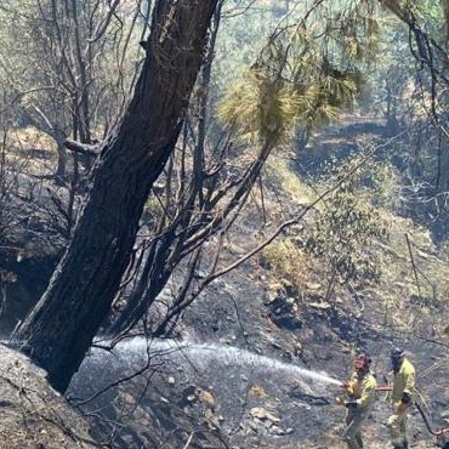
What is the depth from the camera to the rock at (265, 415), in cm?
818.0
